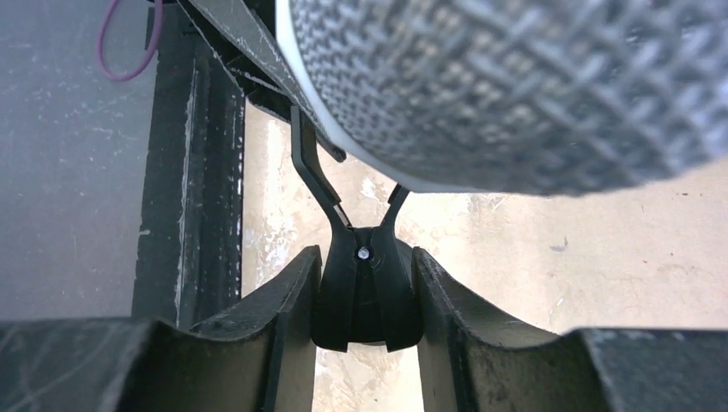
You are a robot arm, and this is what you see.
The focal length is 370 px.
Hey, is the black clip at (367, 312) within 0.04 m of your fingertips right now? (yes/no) Yes.
